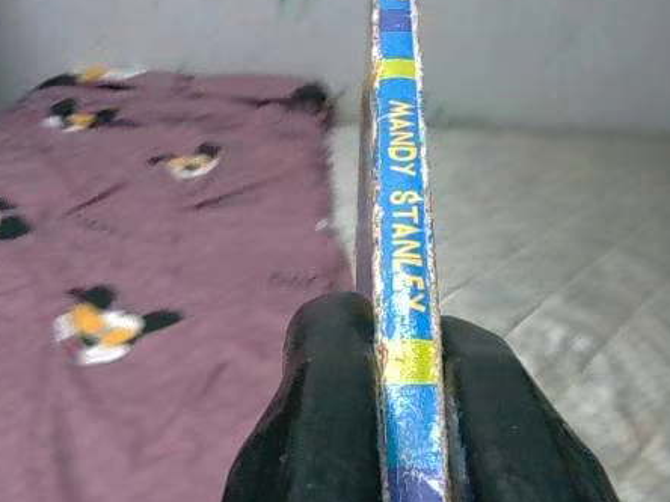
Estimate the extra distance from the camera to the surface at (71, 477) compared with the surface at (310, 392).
Around 39.8 cm
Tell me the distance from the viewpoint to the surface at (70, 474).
Around 47.1 cm
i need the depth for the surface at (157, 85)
Around 123.5 cm
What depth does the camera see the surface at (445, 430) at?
Around 7.1 cm
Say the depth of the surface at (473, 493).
Around 6.1 cm
